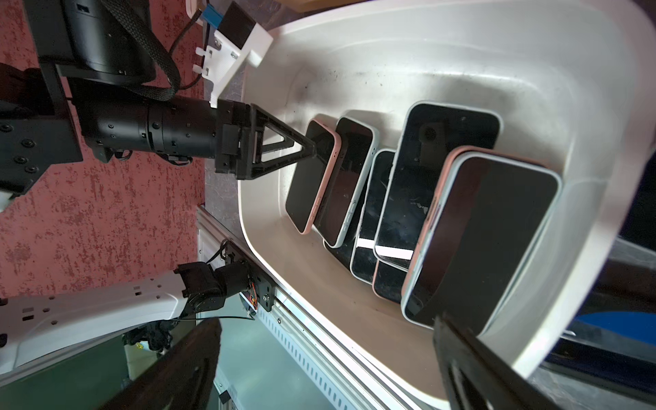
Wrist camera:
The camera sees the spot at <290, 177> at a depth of 15.1 in.
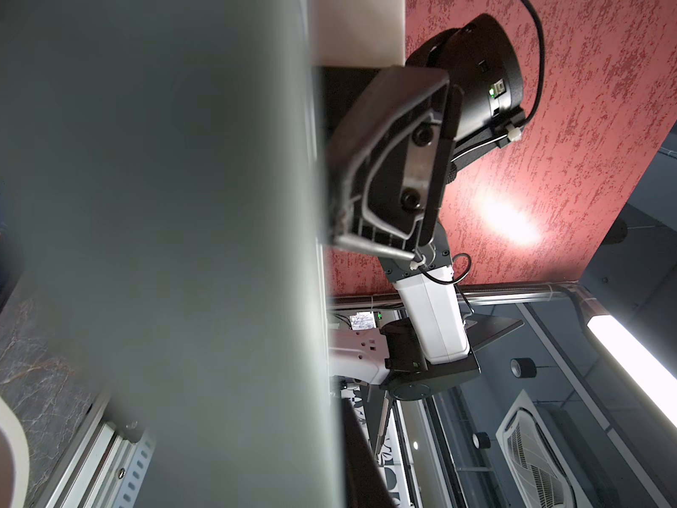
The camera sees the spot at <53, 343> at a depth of 9.9 in.
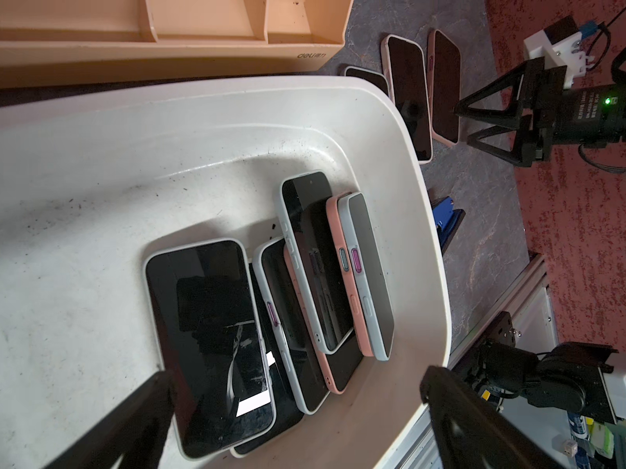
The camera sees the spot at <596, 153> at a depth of 19.5 in.
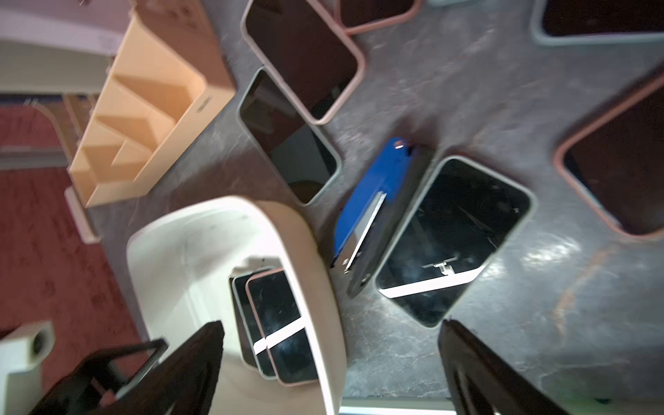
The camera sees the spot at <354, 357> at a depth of 11.6 in.
